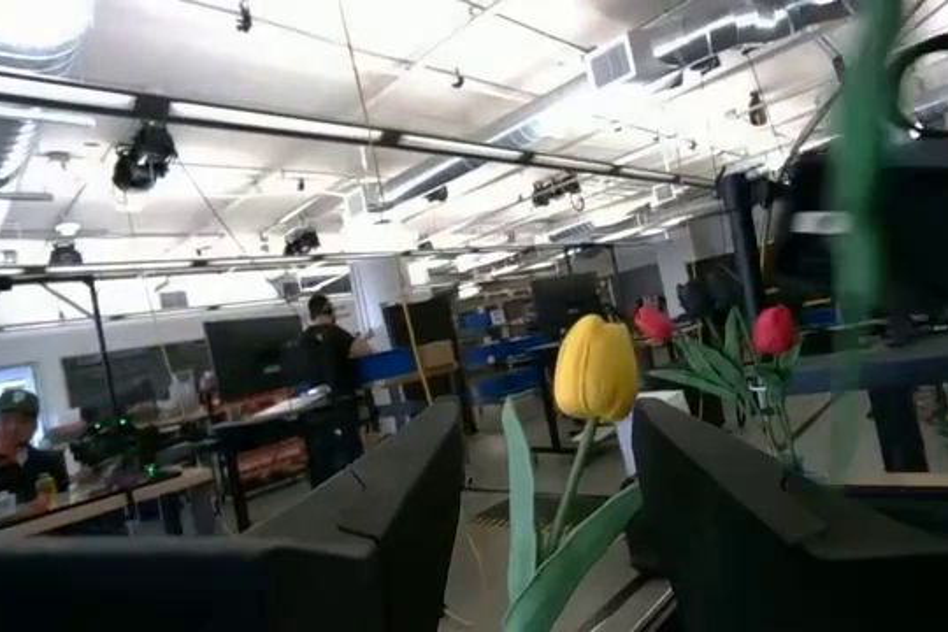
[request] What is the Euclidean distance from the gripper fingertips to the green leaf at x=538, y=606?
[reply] 0.146 m
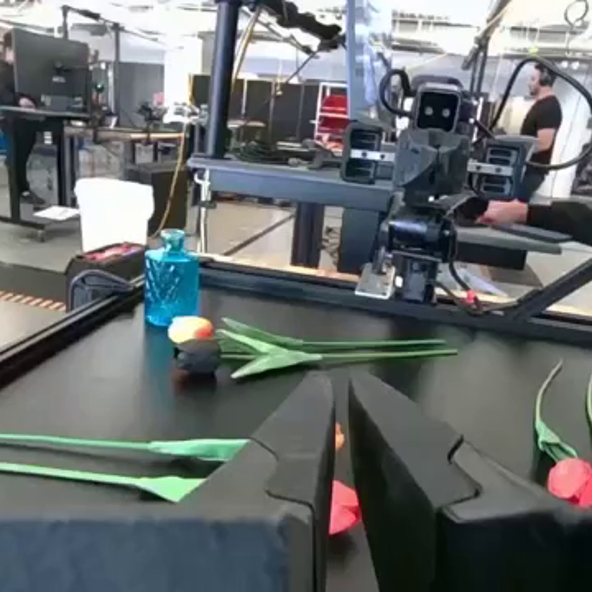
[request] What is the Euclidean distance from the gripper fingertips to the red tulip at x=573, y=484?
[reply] 0.327 m
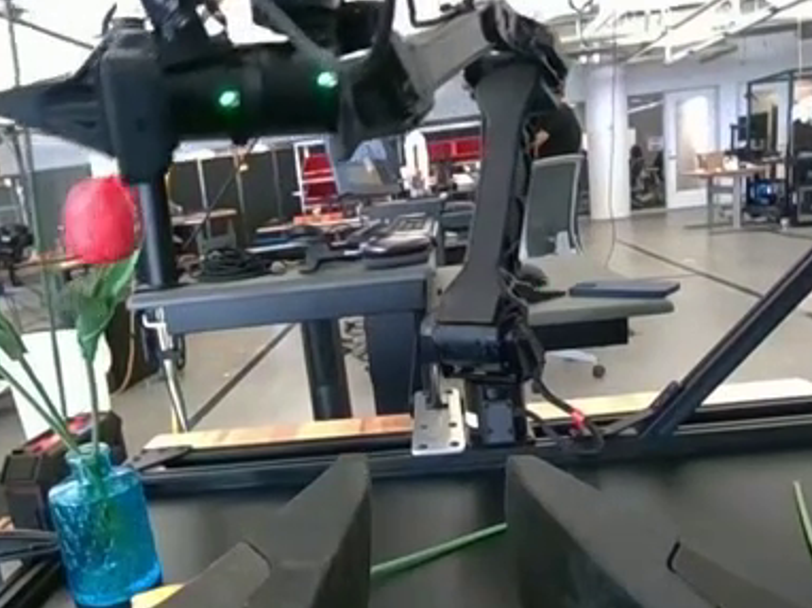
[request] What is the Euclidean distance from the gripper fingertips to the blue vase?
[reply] 0.419 m
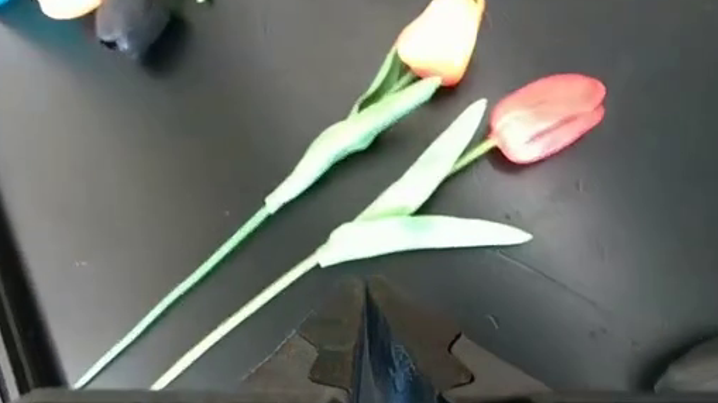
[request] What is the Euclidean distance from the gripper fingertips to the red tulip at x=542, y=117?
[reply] 0.131 m
